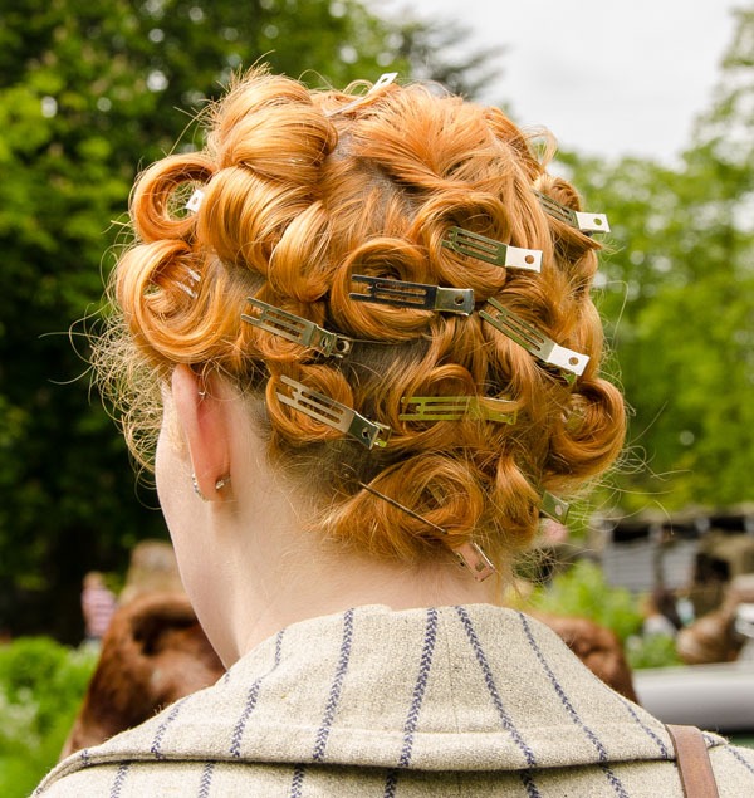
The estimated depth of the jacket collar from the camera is 28 inches.
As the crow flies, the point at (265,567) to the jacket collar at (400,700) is 4 inches.
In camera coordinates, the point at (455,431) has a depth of 31 inches.
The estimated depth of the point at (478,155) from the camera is 32 inches.
